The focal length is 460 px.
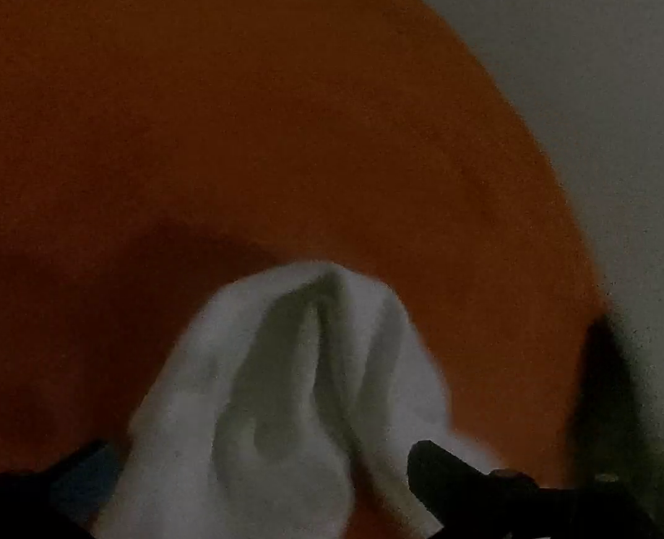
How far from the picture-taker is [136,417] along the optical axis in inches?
6.69

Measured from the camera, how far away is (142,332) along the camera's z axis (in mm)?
185

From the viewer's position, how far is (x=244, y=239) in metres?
0.240

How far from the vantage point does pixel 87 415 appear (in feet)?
0.518

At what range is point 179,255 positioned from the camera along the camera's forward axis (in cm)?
21.1

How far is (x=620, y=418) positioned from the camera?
1.736 feet

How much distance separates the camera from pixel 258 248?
0.244m

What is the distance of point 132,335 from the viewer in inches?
7.15

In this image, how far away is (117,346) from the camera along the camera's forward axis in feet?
0.577
